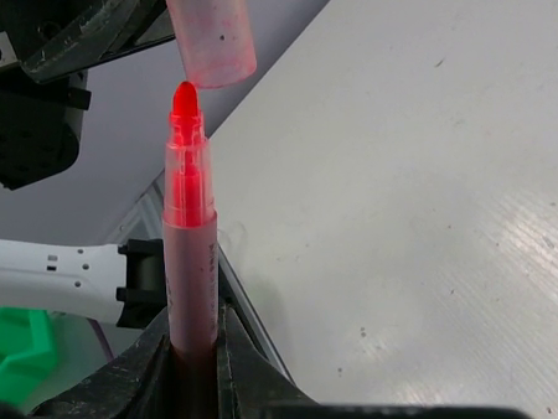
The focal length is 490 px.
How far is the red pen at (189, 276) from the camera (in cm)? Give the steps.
Real span ~ 1.0 cm
Edge pixels: (166, 277), (215, 275)
Span in pixels = sqrt((215 - 166)**2 + (277 - 275)**2) = 49 px
Distance = focal length * real span / span in pixels = 490 * 1.0 / 49 = 10.0 cm
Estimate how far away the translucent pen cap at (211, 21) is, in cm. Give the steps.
Real span ~ 1.2 cm
Edge pixels: (174, 28), (247, 16)
Span in pixels = sqrt((247 - 174)**2 + (28 - 16)**2) = 74 px
Distance = focal length * real span / span in pixels = 490 * 1.2 / 74 = 7.9 cm
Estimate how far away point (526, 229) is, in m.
0.378
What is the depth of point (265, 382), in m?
0.089
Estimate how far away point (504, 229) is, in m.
0.389
